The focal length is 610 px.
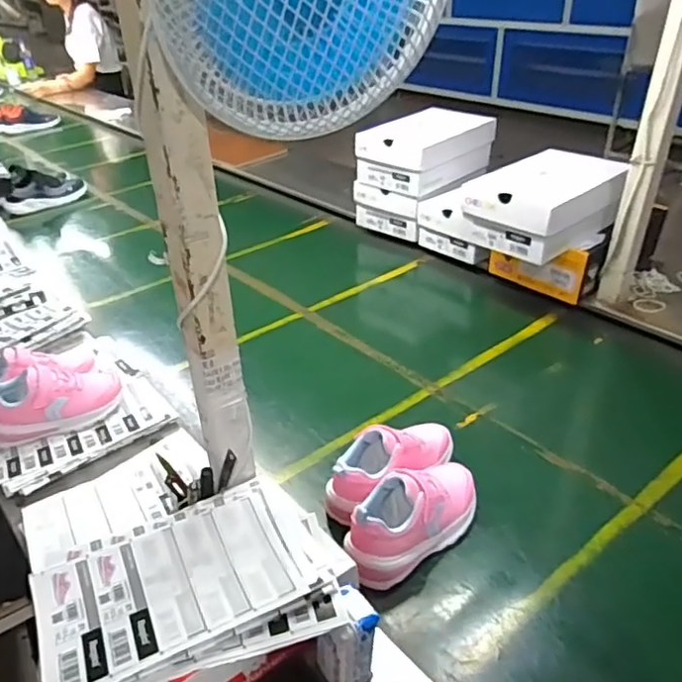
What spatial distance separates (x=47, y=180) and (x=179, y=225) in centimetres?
157.1

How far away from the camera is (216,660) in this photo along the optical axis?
1.642 feet

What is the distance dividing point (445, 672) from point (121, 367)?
2.297 feet

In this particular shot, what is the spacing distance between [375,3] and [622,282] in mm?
901

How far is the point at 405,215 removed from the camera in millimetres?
1462

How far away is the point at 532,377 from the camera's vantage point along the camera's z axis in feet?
4.013

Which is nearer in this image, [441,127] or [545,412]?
[545,412]

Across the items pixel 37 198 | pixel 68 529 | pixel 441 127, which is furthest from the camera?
pixel 37 198

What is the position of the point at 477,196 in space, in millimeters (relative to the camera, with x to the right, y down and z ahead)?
(247, -263, 1142)

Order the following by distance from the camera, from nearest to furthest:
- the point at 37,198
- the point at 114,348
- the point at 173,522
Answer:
the point at 173,522, the point at 114,348, the point at 37,198

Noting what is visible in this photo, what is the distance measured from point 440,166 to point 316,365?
65.2 centimetres

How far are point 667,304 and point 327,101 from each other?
37.51 inches

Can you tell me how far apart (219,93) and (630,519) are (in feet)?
2.309

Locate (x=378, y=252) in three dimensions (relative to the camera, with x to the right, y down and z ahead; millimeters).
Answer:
(95, -228, 1605)

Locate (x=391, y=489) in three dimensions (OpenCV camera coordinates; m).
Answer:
(0.060, 0.179, 0.725)

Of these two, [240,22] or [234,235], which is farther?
[234,235]

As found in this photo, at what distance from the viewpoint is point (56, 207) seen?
72.48 inches

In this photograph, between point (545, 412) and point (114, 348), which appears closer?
point (114, 348)

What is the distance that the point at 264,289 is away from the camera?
4.263ft

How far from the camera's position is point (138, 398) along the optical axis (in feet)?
3.141

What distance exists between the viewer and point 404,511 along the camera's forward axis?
0.718 meters

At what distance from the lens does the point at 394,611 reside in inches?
26.76

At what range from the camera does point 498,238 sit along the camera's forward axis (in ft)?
3.822
